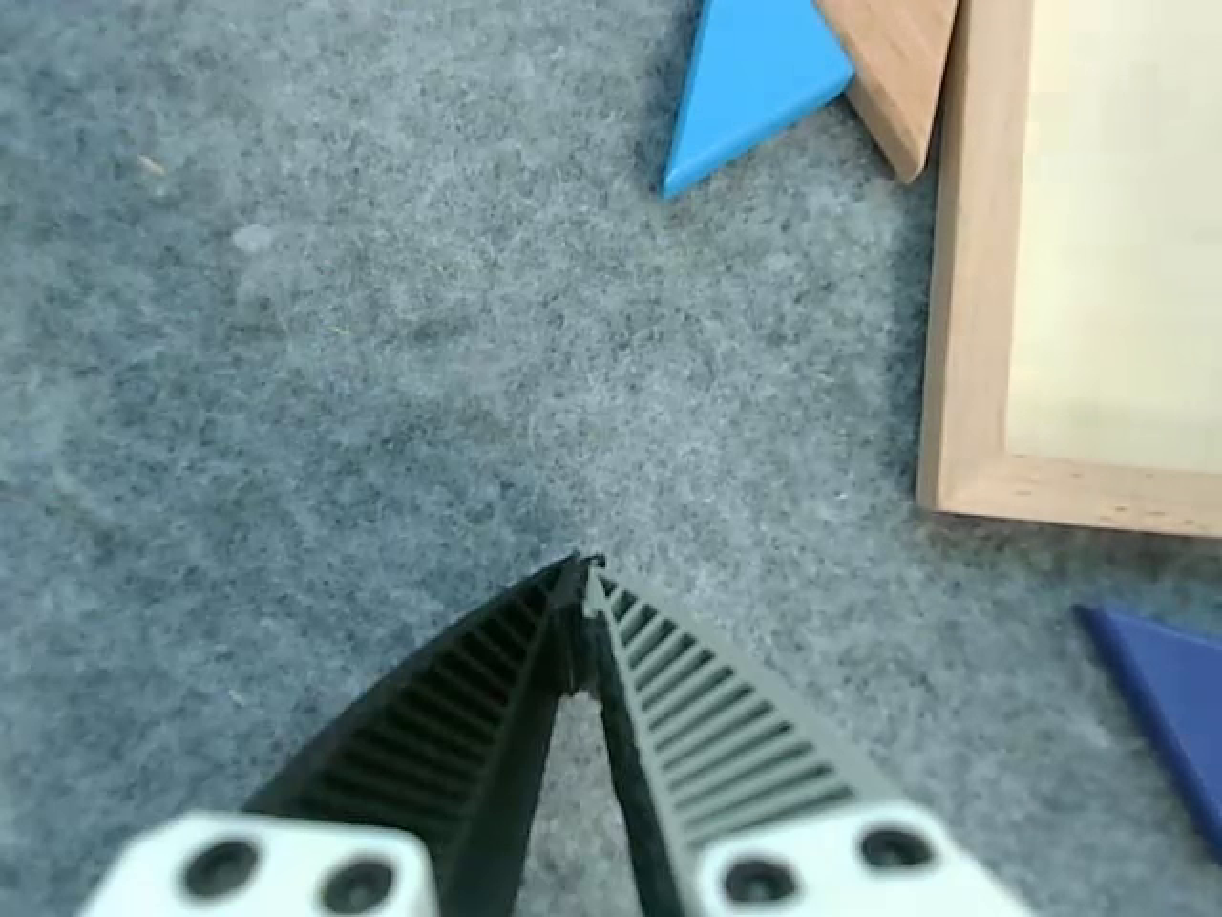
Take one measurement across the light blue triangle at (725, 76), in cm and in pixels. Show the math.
True size ≈ 1.8 cm
Endpoints: (699, 33), (763, 137)
Size in the image = √((763 - 699)² + (137 - 33)²) = 122 px
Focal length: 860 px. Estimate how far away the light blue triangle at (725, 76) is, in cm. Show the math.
Depth = focal length × true size / size in the image = 860 × 1.8 / 122 = 12.7 cm
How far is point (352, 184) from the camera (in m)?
0.136
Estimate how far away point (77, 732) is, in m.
0.131
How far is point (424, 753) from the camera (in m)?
0.089
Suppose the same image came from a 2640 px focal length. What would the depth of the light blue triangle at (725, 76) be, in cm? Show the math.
Depth = focal length × true size / size in the image = 2640 × 1.8 / 122 = 39.0 cm
